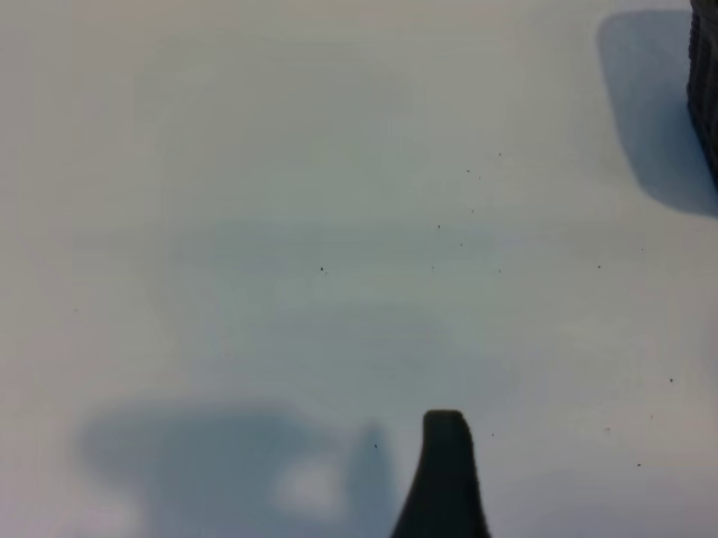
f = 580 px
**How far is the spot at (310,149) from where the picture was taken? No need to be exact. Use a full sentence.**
The spot at (310,149) sits 0.41m from the camera.

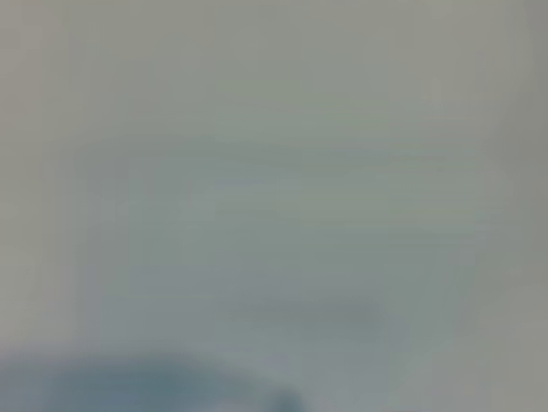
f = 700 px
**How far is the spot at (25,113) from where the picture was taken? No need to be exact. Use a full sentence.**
The spot at (25,113) sits 0.46m from the camera.

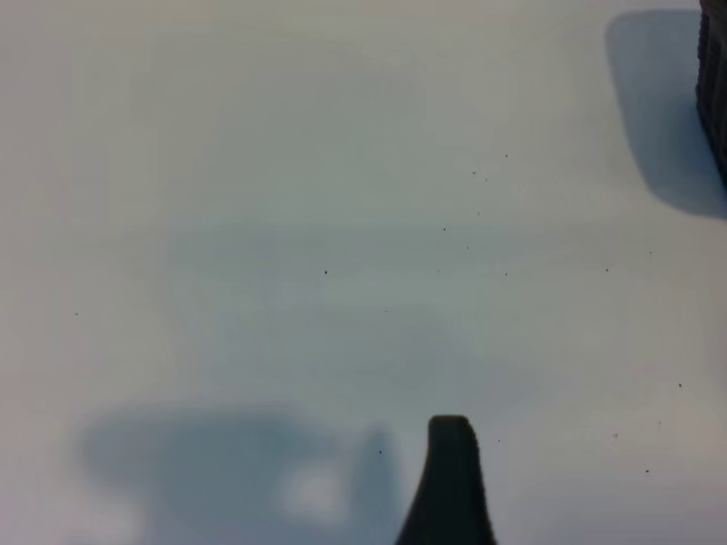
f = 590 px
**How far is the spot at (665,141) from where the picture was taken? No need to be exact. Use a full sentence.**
The spot at (665,141) sits 0.42m from the camera.

